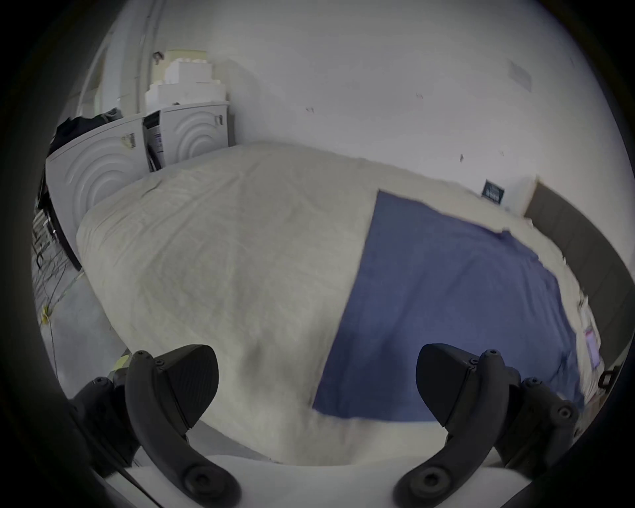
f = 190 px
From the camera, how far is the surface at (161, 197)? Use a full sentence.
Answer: The estimated depth of the surface at (161, 197) from the camera is 0.40 m.
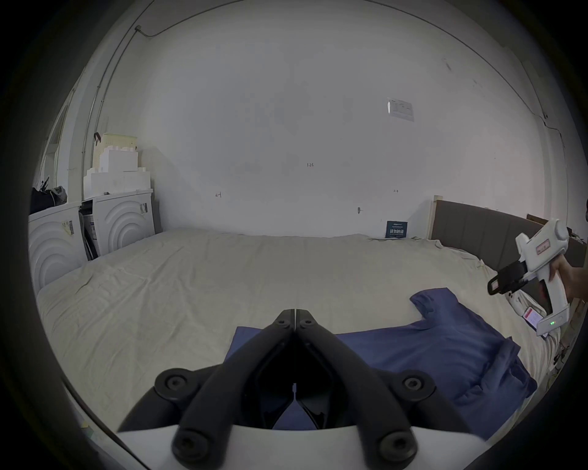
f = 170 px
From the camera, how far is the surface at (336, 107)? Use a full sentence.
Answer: The estimated depth of the surface at (336, 107) from the camera is 0.94 m.
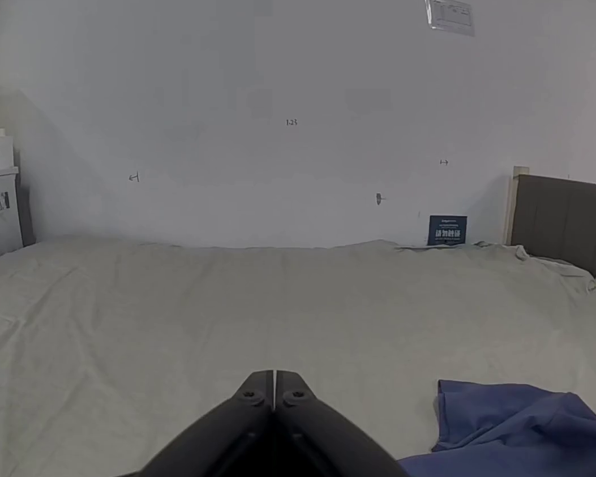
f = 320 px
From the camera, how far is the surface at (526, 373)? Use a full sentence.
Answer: The estimated depth of the surface at (526, 373) from the camera is 0.42 m.
